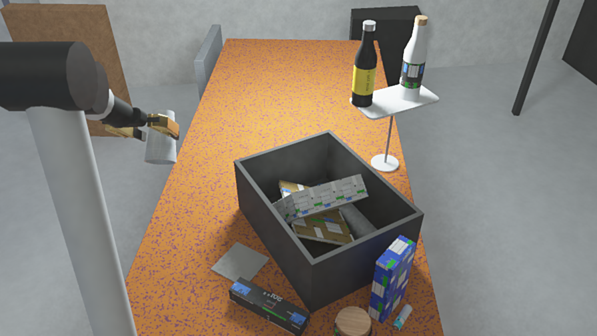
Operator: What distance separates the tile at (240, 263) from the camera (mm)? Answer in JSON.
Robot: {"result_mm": 1139}
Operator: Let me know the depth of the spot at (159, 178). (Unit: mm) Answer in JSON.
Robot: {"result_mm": 2694}
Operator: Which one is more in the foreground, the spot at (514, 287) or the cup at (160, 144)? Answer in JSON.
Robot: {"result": "cup at (160, 144)"}
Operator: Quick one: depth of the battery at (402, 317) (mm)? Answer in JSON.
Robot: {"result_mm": 1001}
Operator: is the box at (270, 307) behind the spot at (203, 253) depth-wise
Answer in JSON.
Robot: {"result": false}
